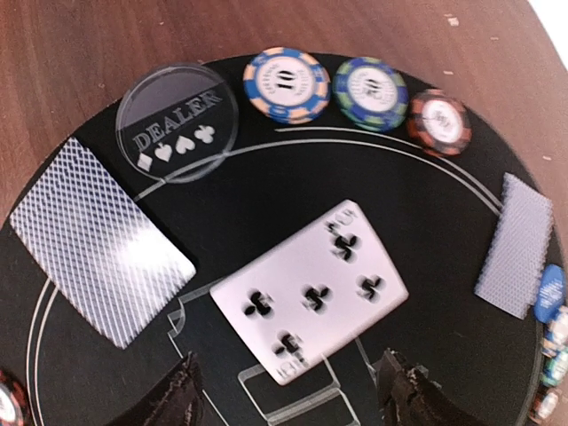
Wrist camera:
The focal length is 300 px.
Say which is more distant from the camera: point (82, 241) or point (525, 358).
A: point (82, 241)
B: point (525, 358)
B: point (525, 358)

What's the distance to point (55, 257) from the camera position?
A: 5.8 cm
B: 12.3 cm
B: 12.3 cm

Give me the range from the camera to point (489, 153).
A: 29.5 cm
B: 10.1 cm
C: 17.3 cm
C: 17.3 cm

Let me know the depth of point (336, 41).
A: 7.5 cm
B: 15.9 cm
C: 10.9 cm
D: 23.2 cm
B: 15.9 cm

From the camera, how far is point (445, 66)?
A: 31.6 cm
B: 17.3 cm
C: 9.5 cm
B: 17.3 cm

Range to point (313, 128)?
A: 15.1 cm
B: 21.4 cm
A: 15.1 cm

